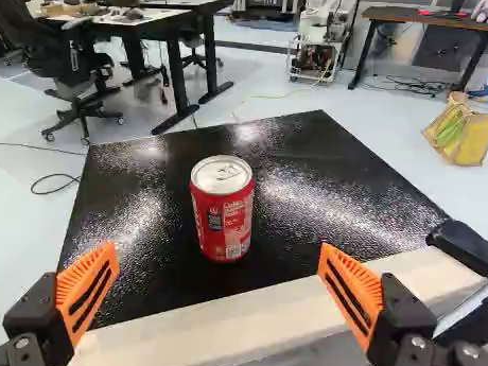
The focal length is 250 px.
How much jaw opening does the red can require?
0.053 m
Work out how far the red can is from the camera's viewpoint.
0.215 m
